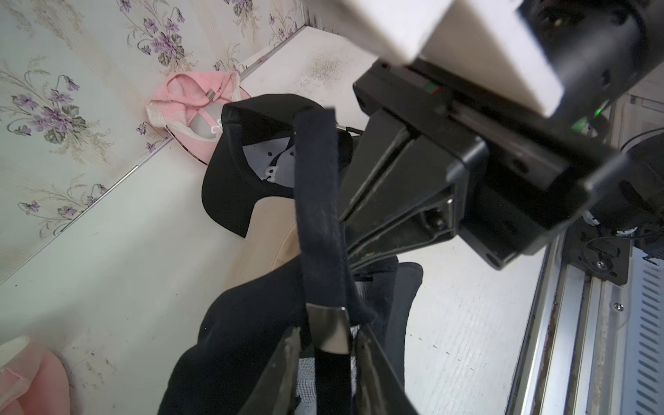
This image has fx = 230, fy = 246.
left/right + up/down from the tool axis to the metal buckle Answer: left 0.0 centimetres, then up 1.2 centimetres
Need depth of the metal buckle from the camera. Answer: 8.5 centimetres
